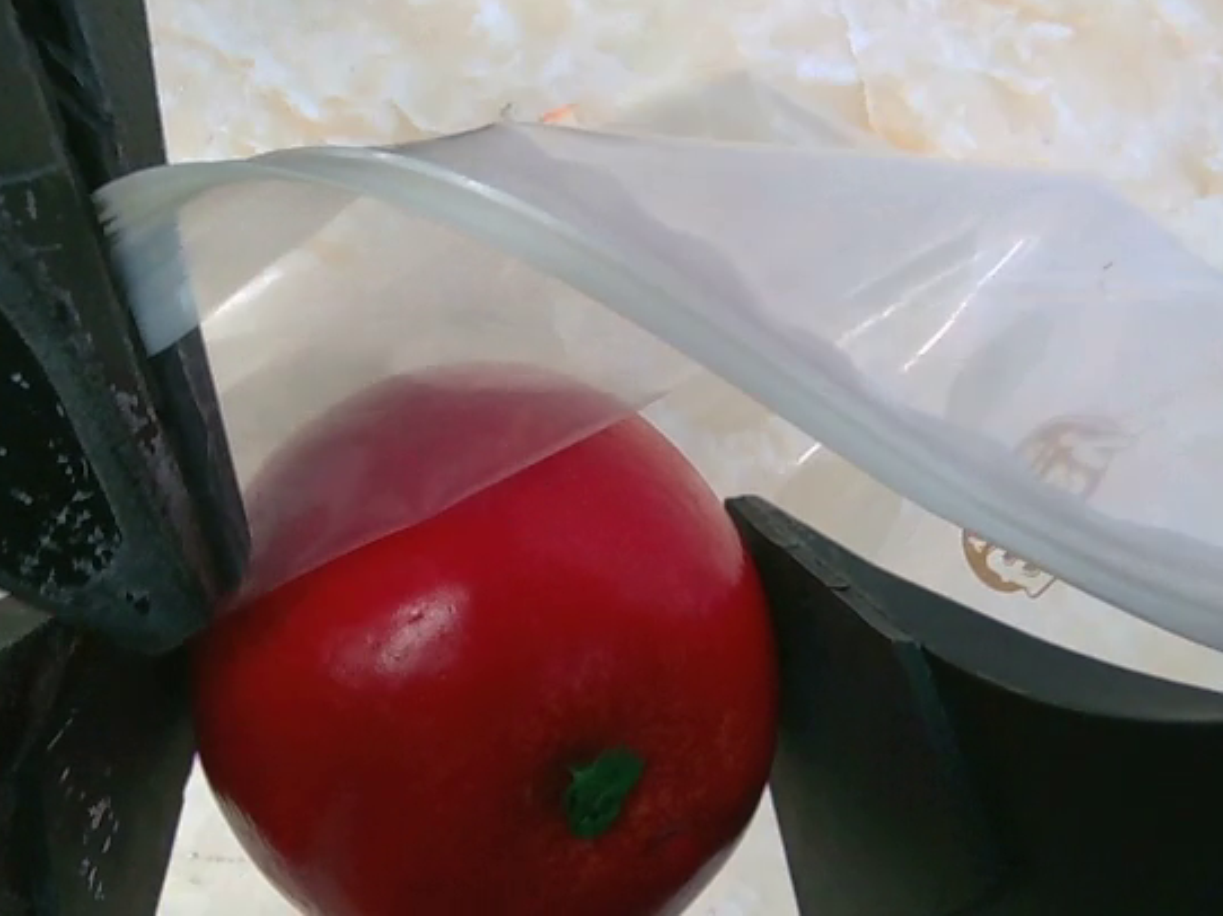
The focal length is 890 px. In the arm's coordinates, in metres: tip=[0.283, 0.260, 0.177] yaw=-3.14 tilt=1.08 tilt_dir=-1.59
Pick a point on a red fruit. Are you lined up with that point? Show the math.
Red fruit: pixel (499, 711)
Where the gripper would land, going straight down: (485, 501)
Gap right in the image ~ -0.001 m
Gap up in the image ~ -0.026 m
Image right, in the arm's axes = (cos(yaw), sin(yaw)) = (cos(-3.14), sin(-3.14)) = (-1.000, -0.002)
Image up, in the arm's axes = (-sin(yaw), cos(yaw)) = (0.002, -1.000)
Move = gap right * image right + gap up * image up = -0.001 * (-1.000, -0.002) + (-0.026) * (0.002, -1.000) = (0.001, 0.026) m
Goal = tip + move = (0.283, 0.260) + (0.001, 0.026) = (0.284, 0.286) m
Distance to move = sqrt(0.001**2 + 0.026**2) = 0.026 m
Lined up (within 0.02 m)? 0.026 >= 0.02, so no
